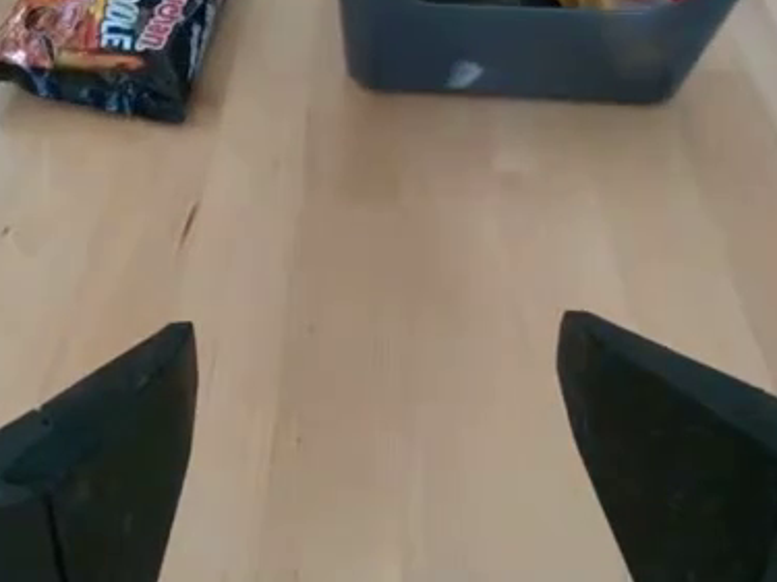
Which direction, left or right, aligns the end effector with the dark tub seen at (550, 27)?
Right
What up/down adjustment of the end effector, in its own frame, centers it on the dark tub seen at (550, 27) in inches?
1.6 in up
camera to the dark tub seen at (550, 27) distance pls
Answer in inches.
12.6 in
